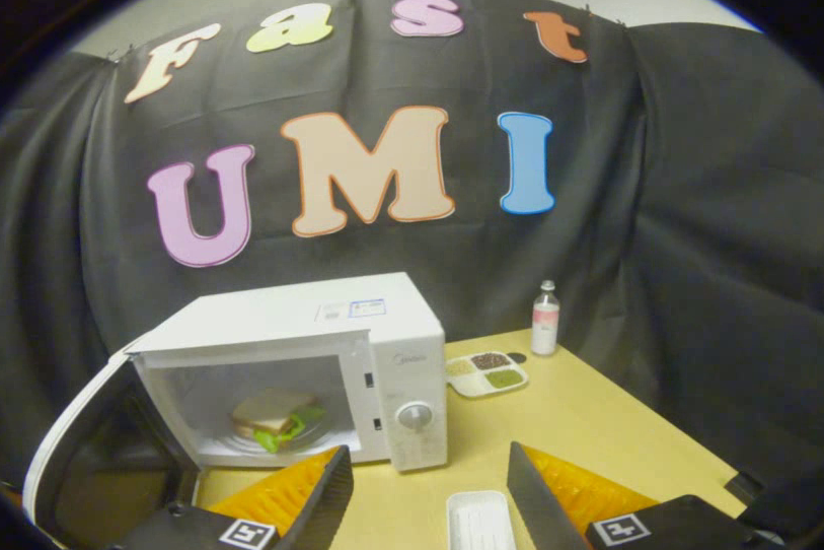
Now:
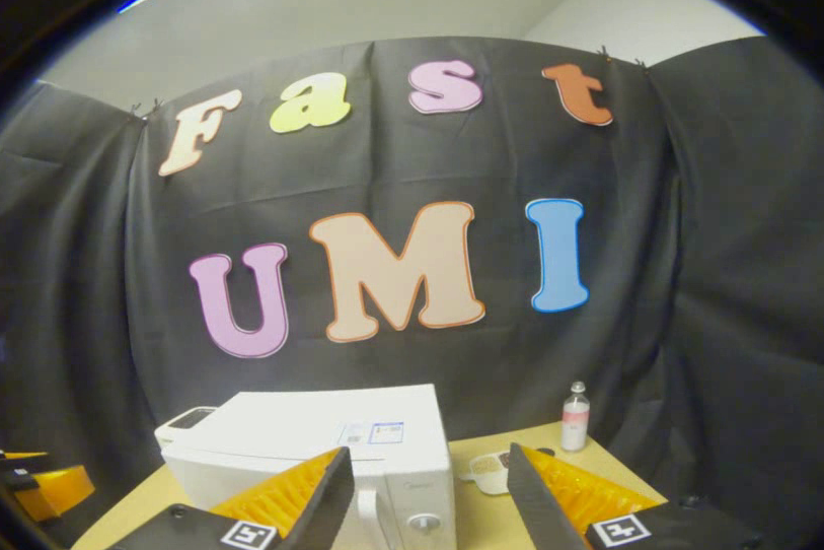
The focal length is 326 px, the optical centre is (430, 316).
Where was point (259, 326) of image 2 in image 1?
[220, 229]
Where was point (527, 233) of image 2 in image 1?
[498, 140]
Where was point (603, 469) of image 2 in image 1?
[579, 371]
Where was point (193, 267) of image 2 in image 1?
[151, 180]
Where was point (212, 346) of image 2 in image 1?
[168, 259]
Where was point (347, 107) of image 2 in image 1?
[329, 28]
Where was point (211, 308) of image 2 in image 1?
[168, 219]
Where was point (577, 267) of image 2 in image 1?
[545, 175]
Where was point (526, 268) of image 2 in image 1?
[496, 171]
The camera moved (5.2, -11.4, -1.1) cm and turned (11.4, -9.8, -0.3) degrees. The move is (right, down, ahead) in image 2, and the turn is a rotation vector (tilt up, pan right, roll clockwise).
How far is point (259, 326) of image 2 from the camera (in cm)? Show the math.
Same point in image 1: (220, 229)
Lens distortion: too large to triangulate
Depth by eye ~ 70.4 cm
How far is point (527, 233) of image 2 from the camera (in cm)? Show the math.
Same point in image 1: (498, 140)
Lens distortion: too large to triangulate
Depth by eye ~ 69.3 cm
